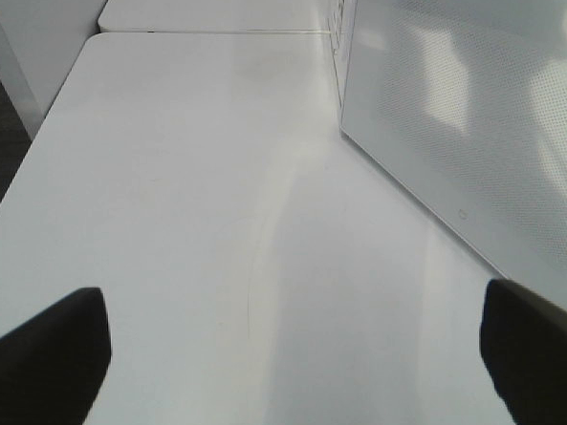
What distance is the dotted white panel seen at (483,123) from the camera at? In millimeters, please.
around 372 mm
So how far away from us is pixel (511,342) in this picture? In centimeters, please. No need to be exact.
around 11 cm
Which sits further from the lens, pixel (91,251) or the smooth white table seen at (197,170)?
the smooth white table seen at (197,170)
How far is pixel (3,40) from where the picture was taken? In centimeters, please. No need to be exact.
around 51 cm
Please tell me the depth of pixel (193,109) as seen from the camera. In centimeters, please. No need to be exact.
around 59 cm
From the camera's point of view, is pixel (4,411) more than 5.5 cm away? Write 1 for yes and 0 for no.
1
